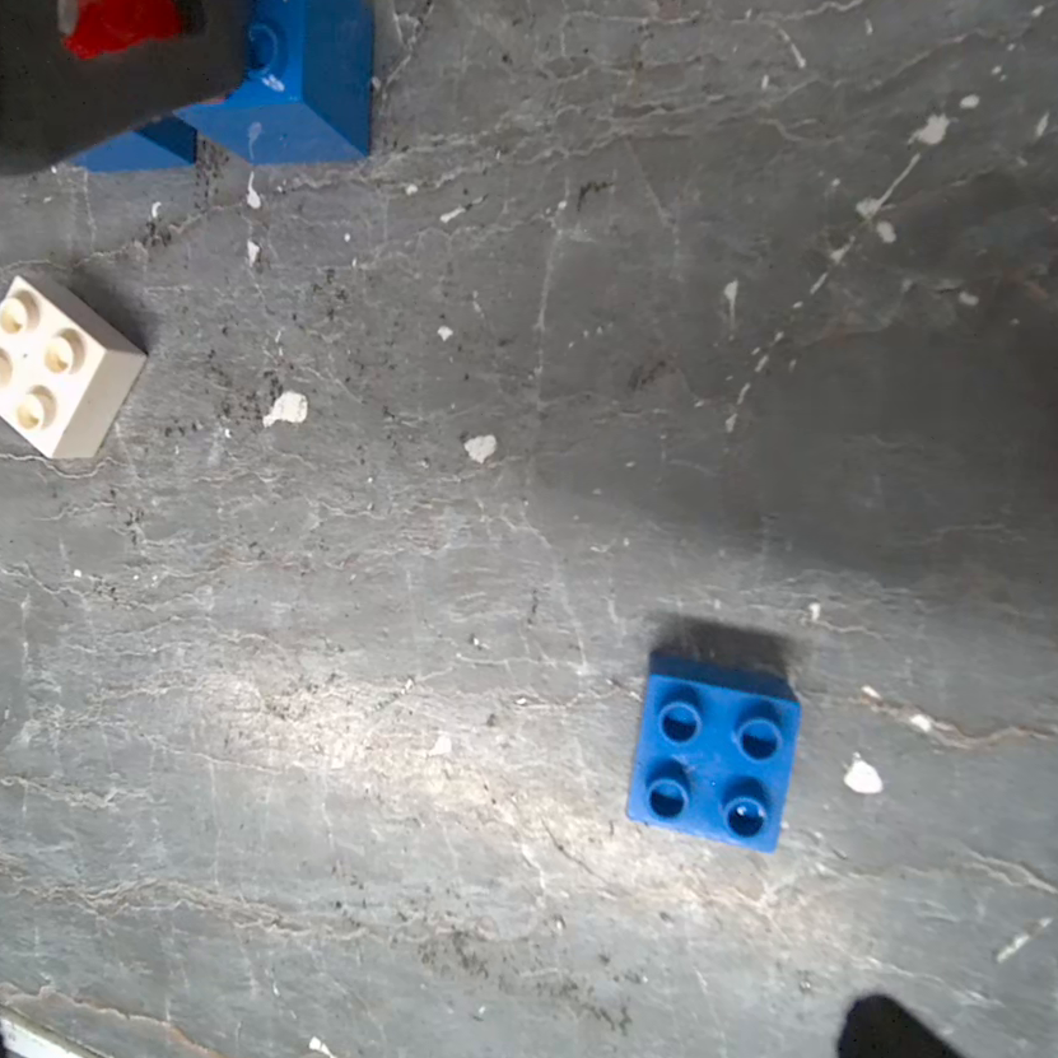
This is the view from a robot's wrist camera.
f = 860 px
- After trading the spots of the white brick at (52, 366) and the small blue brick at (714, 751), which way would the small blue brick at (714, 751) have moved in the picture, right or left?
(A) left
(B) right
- (A)
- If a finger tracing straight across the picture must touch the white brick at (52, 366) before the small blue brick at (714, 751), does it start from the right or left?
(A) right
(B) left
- (B)
